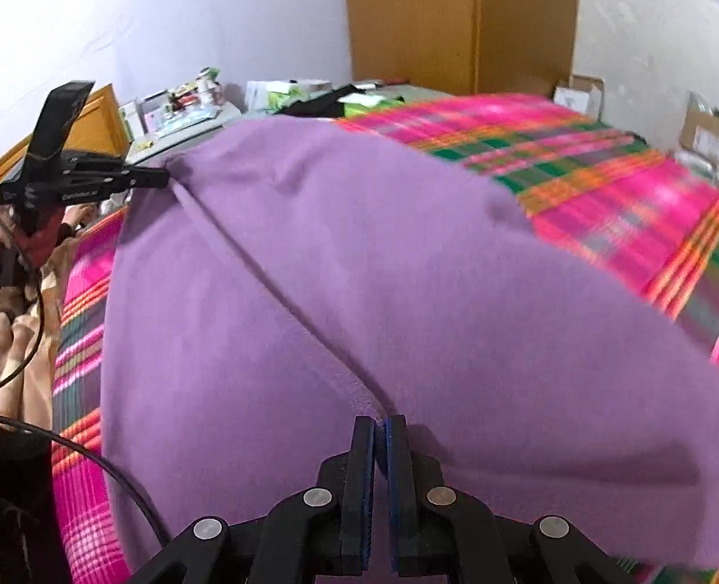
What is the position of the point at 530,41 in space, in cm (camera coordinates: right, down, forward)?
(55.8, -89.3, 90.7)

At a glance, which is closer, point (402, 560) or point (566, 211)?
point (402, 560)

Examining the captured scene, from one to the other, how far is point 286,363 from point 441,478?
0.091m

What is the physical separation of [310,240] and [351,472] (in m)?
0.155

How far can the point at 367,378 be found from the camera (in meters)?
0.147

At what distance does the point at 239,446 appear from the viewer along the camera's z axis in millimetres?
132

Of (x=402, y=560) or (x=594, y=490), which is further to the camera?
(x=594, y=490)

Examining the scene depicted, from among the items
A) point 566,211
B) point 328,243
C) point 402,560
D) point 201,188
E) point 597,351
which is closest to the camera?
point 402,560

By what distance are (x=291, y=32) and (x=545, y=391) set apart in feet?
5.631

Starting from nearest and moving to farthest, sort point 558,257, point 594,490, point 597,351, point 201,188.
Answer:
point 594,490, point 597,351, point 558,257, point 201,188

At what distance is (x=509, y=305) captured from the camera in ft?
0.516

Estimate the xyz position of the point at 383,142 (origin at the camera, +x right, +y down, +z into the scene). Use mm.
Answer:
(18, -121, 271)

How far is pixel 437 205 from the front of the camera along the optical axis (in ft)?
0.696

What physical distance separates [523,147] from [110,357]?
0.427m

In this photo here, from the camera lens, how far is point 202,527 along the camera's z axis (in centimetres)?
6.1

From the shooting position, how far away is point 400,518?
0.223ft

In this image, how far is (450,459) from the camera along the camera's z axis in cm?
12.1

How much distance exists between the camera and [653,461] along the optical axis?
10.1cm

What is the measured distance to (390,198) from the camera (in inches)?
8.74

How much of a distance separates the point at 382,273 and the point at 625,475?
0.151 metres

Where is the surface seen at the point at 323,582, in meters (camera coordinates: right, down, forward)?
(-0.014, 0.098, 0.092)

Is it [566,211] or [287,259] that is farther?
[566,211]

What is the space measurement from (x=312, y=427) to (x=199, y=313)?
105 millimetres
